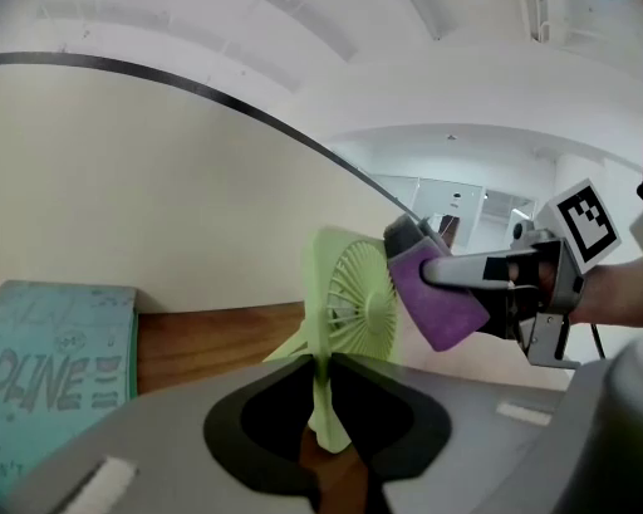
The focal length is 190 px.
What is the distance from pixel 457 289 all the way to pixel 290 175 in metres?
0.243

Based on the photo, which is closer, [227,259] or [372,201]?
[227,259]

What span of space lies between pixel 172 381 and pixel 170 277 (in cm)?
11.5

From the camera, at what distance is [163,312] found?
18.1 cm

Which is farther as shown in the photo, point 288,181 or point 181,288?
point 288,181

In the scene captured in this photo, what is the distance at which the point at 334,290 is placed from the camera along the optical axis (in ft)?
0.389

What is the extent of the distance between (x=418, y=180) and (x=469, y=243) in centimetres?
157.0

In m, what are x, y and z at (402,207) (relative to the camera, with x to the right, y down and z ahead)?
(0.235, -0.144, 0.518)

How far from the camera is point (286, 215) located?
0.878ft

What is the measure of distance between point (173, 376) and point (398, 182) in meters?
4.356

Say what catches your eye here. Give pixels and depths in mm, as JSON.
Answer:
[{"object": "cloth", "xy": [435, 303], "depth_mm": 159}]

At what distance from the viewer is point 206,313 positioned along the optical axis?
0.214 metres

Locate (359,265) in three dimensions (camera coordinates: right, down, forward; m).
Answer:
(0.028, 0.006, 0.138)

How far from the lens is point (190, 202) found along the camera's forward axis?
0.177 meters

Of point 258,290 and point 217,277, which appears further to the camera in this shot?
point 258,290

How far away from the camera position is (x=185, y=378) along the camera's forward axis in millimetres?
120

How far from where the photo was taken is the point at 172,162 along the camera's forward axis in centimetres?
15.3

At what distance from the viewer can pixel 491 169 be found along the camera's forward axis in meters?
2.458
